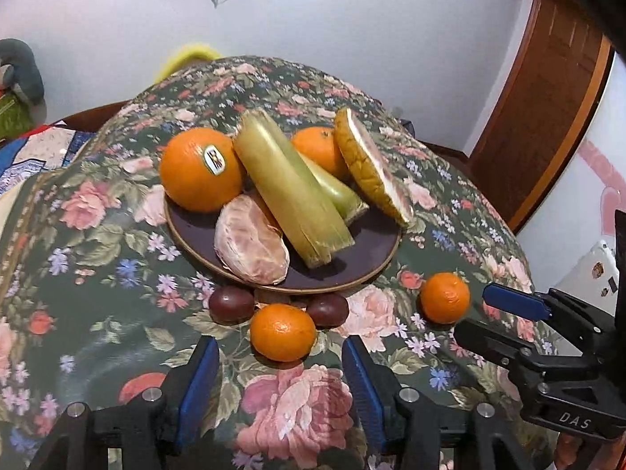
(1) How broad is the small orange at (282,331)? No need to be exact.
Solution: 3 cm
(2) How far off is the peeled citrus segment at (366,162) from whoever took this picture? No need to be exact.
Solution: 19 cm
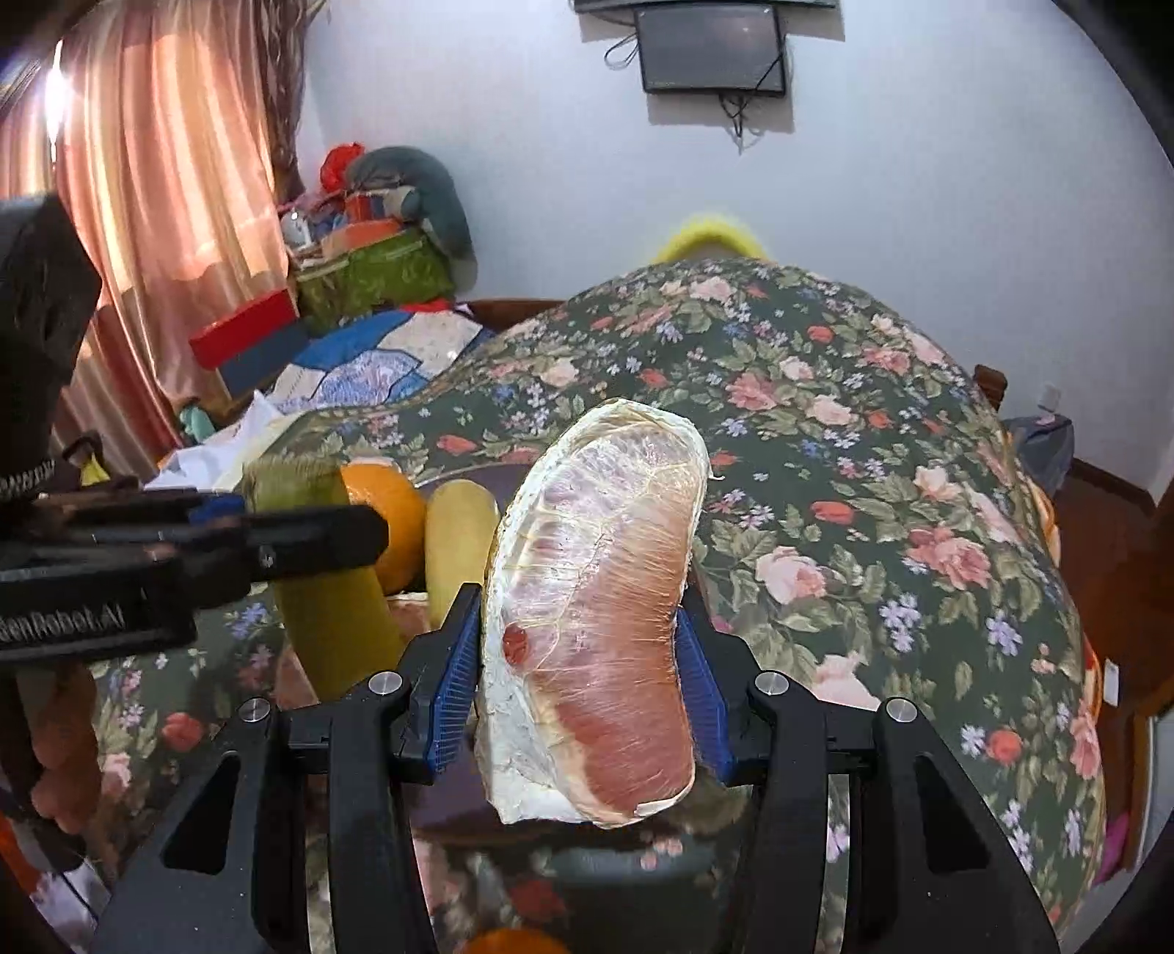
(3) How broad is the peeled pink pomelo segment at (585,723)? No need to be exact.
Solution: 5 cm
(4) How far off is the floral cloth at (870,544) from whoever took this picture? No need to be exact.
Solution: 20 cm
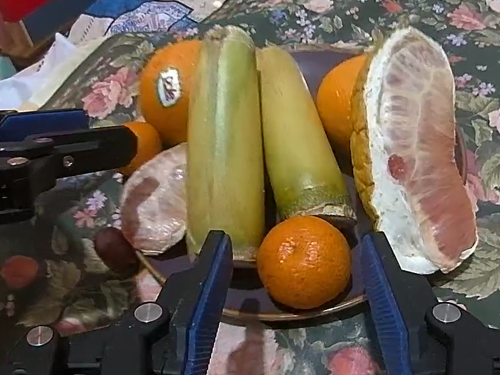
(5) How far off is the peeled pink pomelo segment at (155,194) from whoever took this picture? No need to be exact.
Solution: 18 cm
